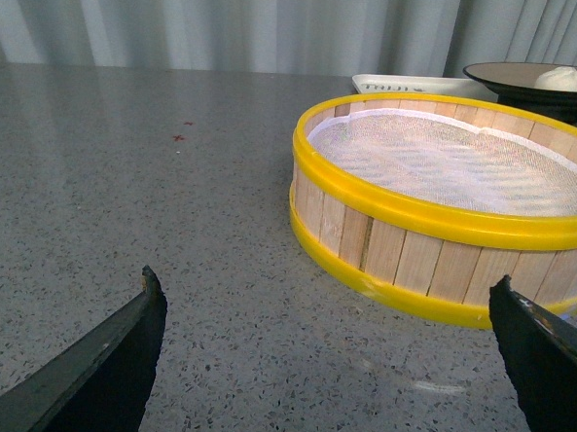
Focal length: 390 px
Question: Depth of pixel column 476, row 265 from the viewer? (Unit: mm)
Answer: ~187 millimetres

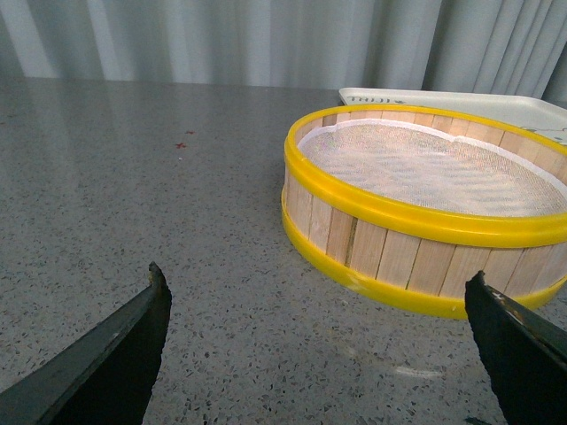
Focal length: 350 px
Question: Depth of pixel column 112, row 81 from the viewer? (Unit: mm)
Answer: ~685 millimetres

